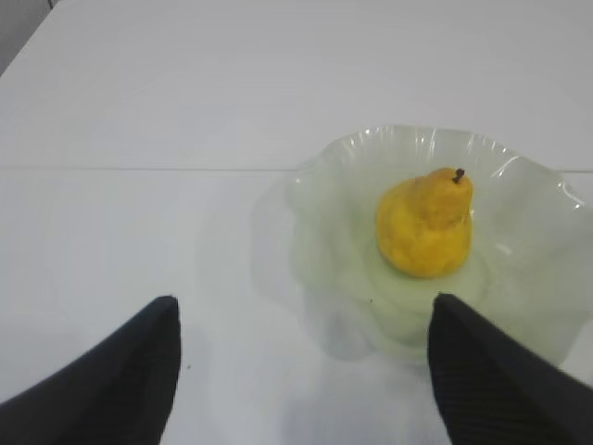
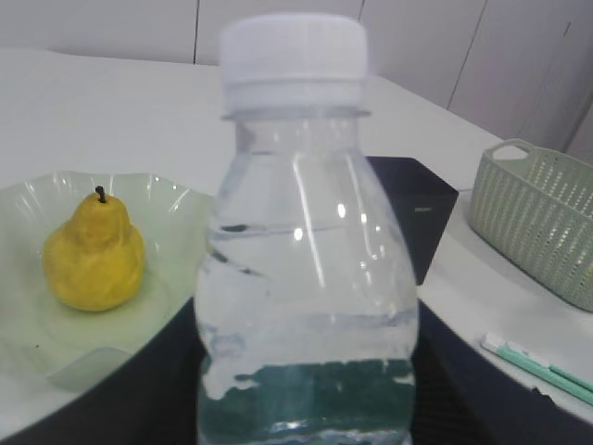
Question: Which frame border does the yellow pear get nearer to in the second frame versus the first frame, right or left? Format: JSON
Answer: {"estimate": "left"}

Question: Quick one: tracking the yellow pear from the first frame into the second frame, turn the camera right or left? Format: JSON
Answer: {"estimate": "left"}

